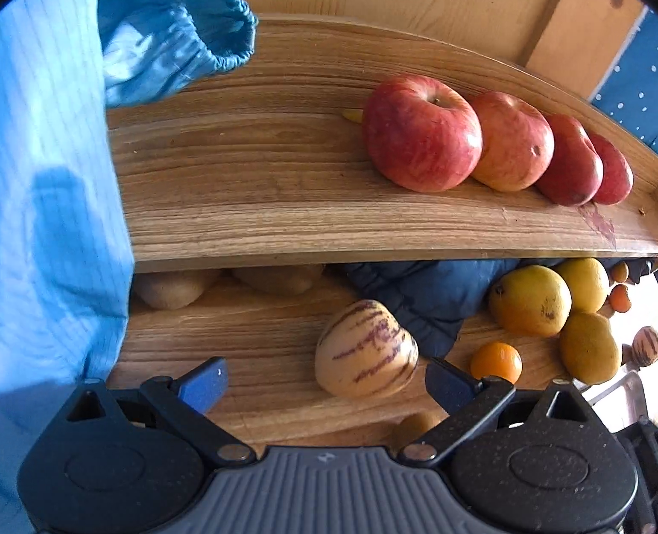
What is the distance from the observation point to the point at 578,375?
0.591ft

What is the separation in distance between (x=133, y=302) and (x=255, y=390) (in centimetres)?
9.6

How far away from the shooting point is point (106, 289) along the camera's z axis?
120 mm

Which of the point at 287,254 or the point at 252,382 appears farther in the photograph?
the point at 252,382

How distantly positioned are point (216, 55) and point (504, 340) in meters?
0.250

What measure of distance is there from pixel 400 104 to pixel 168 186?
0.119m

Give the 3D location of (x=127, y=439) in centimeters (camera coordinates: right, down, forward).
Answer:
(-4.7, 3.9, 5.4)

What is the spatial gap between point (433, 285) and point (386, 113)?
0.318 ft

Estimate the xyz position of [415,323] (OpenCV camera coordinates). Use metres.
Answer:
(0.053, 0.034, 0.187)

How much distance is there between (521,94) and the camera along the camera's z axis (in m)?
0.174

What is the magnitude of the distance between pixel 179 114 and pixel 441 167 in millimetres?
154

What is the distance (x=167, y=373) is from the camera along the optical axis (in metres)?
0.158

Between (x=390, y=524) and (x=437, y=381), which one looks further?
(x=437, y=381)

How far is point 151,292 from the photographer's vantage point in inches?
5.99

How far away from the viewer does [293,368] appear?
174 mm

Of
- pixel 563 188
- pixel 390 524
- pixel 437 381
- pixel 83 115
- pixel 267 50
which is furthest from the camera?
pixel 563 188

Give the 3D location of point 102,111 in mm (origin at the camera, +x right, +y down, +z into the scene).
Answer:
(-80, -57, 81)

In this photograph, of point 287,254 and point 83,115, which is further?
point 287,254

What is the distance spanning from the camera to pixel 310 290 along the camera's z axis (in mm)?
199

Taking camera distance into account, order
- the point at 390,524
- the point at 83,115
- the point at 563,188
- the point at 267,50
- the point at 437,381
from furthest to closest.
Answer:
the point at 563,188
the point at 267,50
the point at 437,381
the point at 83,115
the point at 390,524

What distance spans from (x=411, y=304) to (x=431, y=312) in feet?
0.044

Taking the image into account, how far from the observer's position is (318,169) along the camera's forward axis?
0.162 metres

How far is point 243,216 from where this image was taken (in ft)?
0.465
